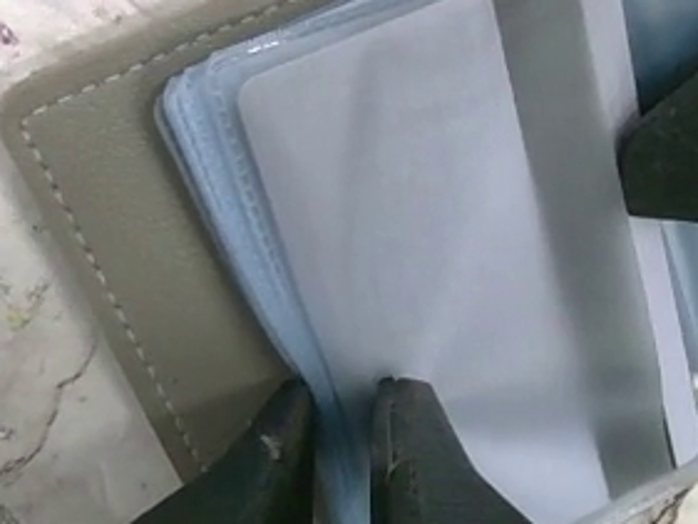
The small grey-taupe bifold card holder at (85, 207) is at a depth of 13.9 centimeters.
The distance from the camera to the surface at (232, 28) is 14.0 centimeters.
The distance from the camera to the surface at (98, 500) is 15.1 centimeters.
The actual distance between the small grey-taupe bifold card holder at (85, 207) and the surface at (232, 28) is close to 3.0 centimeters.
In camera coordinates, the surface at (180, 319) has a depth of 14.7 centimeters.
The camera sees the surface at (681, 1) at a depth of 15.2 centimeters.
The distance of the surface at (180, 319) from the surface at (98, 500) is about 2.9 centimeters.
